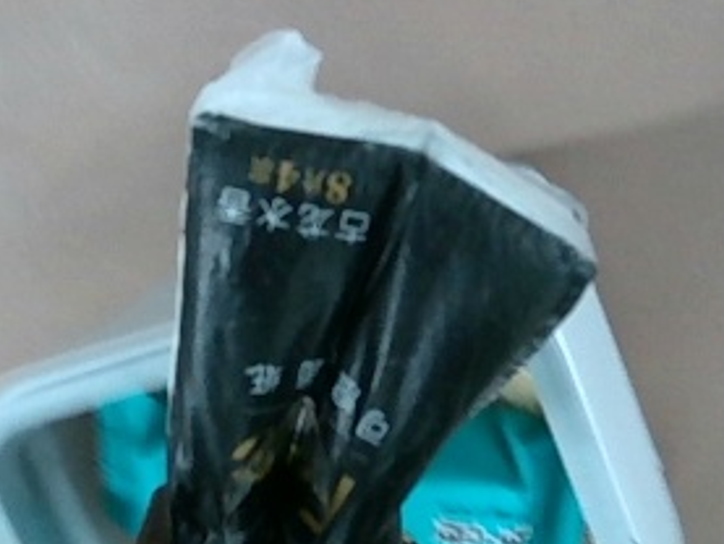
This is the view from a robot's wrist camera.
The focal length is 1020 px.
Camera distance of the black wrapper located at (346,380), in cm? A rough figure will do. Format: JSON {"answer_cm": 12}
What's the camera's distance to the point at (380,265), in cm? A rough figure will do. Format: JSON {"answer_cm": 11}
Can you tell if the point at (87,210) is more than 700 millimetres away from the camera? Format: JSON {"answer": false}
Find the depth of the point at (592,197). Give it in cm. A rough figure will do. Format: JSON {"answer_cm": 32}
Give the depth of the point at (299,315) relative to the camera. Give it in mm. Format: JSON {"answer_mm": 114}
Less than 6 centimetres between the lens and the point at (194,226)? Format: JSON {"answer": false}
